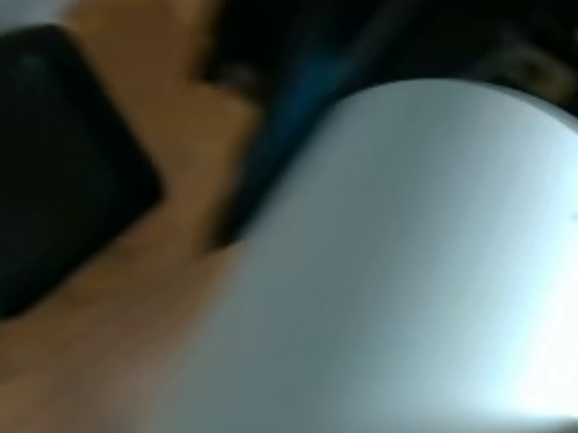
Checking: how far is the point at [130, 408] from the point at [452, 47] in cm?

around 50.7 cm

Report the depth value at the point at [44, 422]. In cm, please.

around 52.8 cm

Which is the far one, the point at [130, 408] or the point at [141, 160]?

the point at [141, 160]

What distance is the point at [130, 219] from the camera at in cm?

around 69.8 cm

